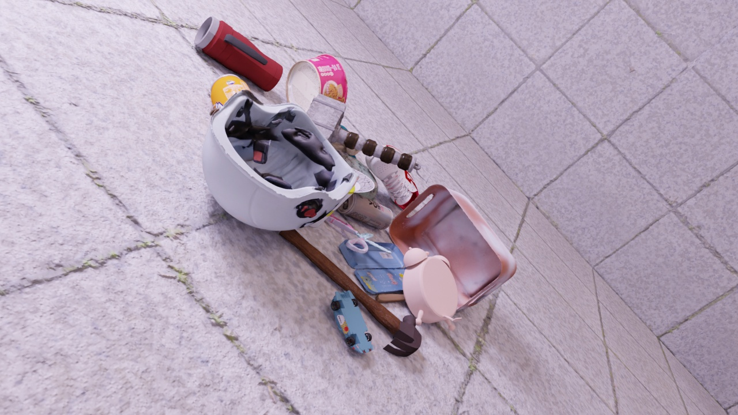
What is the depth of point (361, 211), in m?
1.156
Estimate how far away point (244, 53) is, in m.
1.190
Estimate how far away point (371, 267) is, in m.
1.083
